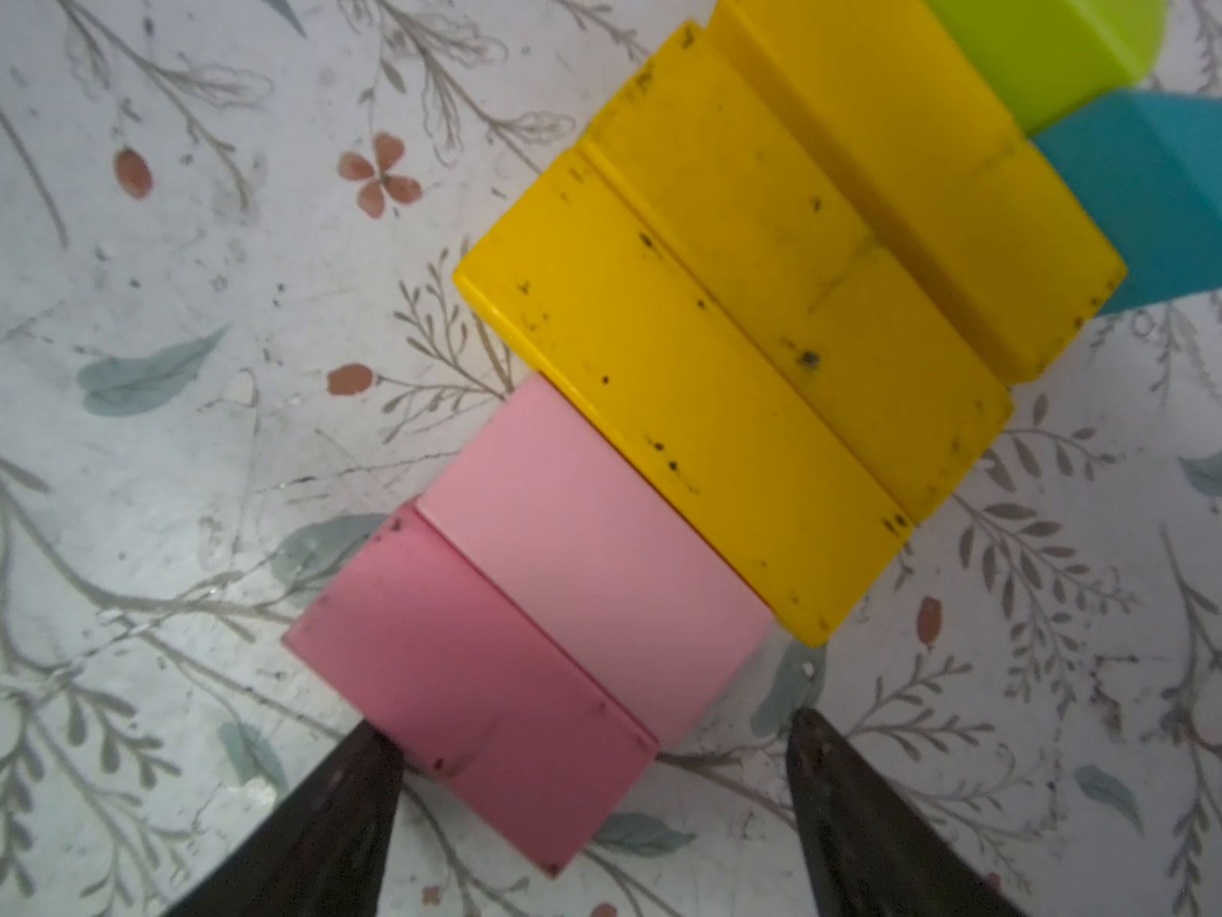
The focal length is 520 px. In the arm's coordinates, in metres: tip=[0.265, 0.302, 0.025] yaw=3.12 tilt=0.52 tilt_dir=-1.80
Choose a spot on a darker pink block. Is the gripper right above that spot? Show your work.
Darker pink block: at (471, 683)
Where the gripper would land: (598, 746)
Offset right in the picture ≈ -0.022 m
Offset up in the picture ≈ 0.015 m
Picture right, in the arm's axes = (cos(yaw), sin(yaw)) = (cos(3.12), sin(3.12)) = (-1.000, 0.022)
Picture up, in the arm's axes = (-sin(yaw), cos(yaw)) = (-0.022, -1.000)
Move = offset right × picture right + offset up × picture up = -0.022 × (-1.000, 0.022) + 0.015 × (-0.022, -1.000) = (0.022, -0.015) m
Target = tip + move = (0.265, 0.302) + (0.022, -0.015) = (0.287, 0.287) m
Length of the move = √(0.022² + (-0.015)²) = 0.027 m
Lined up (within 0.02 m)? 0.027 ≥ 0.02, so no
